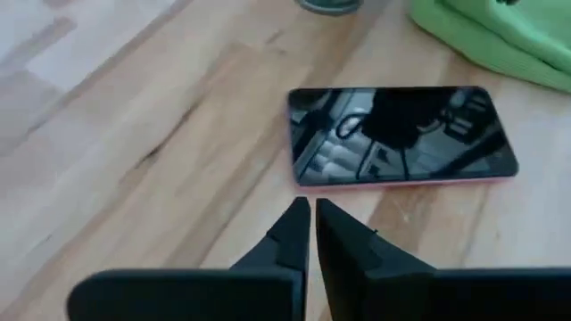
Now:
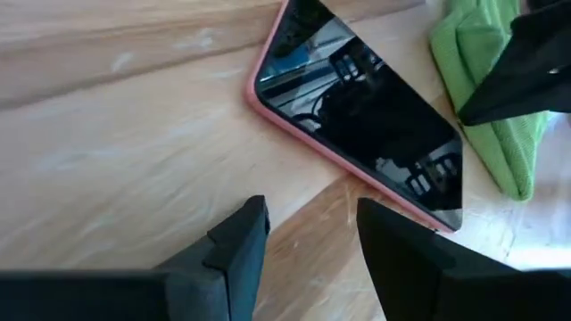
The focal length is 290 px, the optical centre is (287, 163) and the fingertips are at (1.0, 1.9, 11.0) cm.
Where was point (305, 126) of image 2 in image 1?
[339, 180]
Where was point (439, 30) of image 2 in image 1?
[416, 4]
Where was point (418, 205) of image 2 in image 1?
[465, 176]
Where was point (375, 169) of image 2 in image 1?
[408, 174]
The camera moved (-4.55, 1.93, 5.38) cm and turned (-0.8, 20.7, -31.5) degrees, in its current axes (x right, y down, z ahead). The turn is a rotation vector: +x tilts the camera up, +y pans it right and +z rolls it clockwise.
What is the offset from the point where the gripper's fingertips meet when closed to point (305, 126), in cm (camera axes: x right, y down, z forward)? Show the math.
In image 1: (339, 180)
Lens distortion: small
Corrected for the turn = (339, 180) rotated by (0.8, -20.7, 31.5) degrees = (223, 172)
Parallax in x = 223 - 305 = -82 px
Pixels from centre = 223 - 287 = -64 px
Depth = (focal length × move right - pixels from centre × move ahead) / parallax = (290 × (-4.55) - (-64) × 5.38) / (-82) = (-1319.5 - (-344.32)) / (-82) = -975.18 / (-82) = 11.9 cm
Right of the camera = (x - centre x) × depth / focal length = (305 - 287) × 11.9 / 290 = 0.7 cm
Down from the camera = (y - centre y) × depth / focal length = (126 - 163) × 11.9 / 290 = -1.5 cm
From the fingertips = (right, down, depth) - fingertips = (0.7, -1.5, 11.9) - (1.0, 1.9, 11.0) = (-0.3, -3.4, 0.9) cm
Between the fingers? no
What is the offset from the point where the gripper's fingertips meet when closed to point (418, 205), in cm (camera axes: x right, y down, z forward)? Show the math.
In image 1: (465, 176)
Lens distortion: small
Corrected for the turn = (465, 176) rotated by (0.8, -20.7, 31.5) degrees = (320, 224)
Parallax in x = 320 - 418 = -98 px
Pixels from centre = 320 - 287 = 33 px
Depth = (focal length × move right - pixels from centre × move ahead) / parallax = (290 × (-4.55) - 33 × 5.38) / (-98) = (-1319.5 - 177.54) / (-98) = -1497.04 / (-98) = 15.3 cm
Right of the camera = (x - centre x) × depth / focal length = (418 - 287) × 15.3 / 290 = 6.9 cm
Down from the camera = (y - centre y) × depth / focal length = (205 - 163) × 15.3 / 290 = 2.2 cm
From the fingertips = (right, down, depth) - fingertips = (6.9, 2.2, 15.3) - (1.0, 1.9, 11.0) = (5.9, 0.3, 4.3) cm
Between the fingers? no
